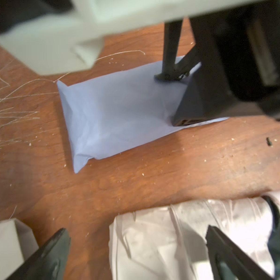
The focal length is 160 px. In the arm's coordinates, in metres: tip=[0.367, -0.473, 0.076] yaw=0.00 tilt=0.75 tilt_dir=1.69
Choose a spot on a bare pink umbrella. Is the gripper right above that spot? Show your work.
Bare pink umbrella: at (197, 237)
Where the gripper would land: (142, 227)
Gap right in the picture ≈ 0.038 m
Gap up in the picture ≈ -0.006 m
Picture right, in the arm's axes = (cos(yaw), sin(yaw)) = (cos(0.00), sin(0.00)) = (1.000, 0.000)
Picture up, in the arm's axes = (-sin(yaw), cos(yaw)) = (0.000, 1.000)
Move = gap right × picture right + gap up × picture up = 0.038 × (1.000, 0.000) + (-0.006) × (0.000, 1.000) = (0.038, -0.006) m
Goal = tip + move = (0.367, -0.473) + (0.038, -0.006) = (0.405, -0.479) m
Distance to move = √(0.038² + (-0.006)²) = 0.038 m
Lined up (within 0.02 m)? 0.038 ≥ 0.02, so no
